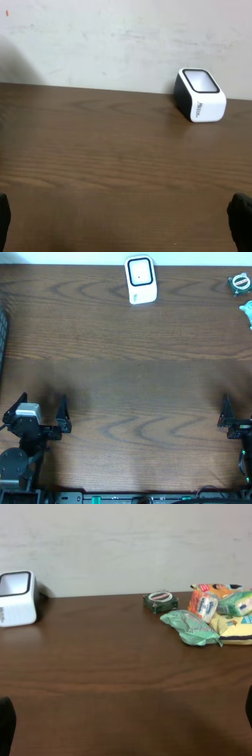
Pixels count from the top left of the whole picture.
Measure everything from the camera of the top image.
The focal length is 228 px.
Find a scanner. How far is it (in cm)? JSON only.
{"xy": [200, 95], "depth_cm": 48.3}
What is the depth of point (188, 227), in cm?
28.2
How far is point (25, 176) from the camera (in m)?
0.326
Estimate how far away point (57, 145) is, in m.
0.393
